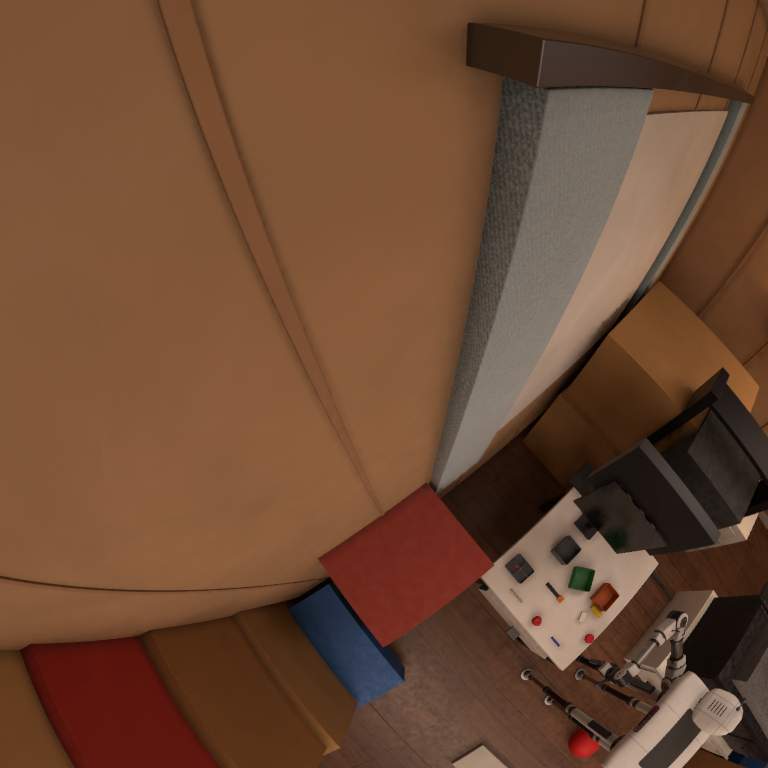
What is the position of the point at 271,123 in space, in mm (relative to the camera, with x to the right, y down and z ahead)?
(-69, -159, 174)

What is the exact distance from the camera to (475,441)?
3.837ft

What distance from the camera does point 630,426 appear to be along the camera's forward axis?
155.4 cm

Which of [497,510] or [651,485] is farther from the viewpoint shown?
[497,510]

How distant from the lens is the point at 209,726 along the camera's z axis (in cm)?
66.0

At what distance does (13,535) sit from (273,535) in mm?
589

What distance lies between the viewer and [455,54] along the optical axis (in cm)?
19.3

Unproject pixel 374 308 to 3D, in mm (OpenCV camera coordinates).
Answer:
(-10, -82, 387)

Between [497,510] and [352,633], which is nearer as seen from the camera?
[352,633]

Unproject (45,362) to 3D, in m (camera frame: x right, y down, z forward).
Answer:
(-0.238, -0.015, 0.176)

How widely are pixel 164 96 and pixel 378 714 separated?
2.901 meters

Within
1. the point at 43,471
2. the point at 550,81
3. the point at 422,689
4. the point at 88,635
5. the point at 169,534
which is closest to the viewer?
the point at 550,81

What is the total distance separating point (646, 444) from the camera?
965 mm

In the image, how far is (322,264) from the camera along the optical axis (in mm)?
294

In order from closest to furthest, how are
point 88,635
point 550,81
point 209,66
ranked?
point 209,66 < point 550,81 < point 88,635

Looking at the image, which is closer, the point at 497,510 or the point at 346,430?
the point at 346,430

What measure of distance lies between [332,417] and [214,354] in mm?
238

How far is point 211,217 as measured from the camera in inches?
7.86

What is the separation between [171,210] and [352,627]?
226.6 cm

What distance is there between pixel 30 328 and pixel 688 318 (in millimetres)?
2266

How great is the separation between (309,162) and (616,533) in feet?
5.570

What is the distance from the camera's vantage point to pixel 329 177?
232 mm

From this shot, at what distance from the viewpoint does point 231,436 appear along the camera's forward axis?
39.1 centimetres
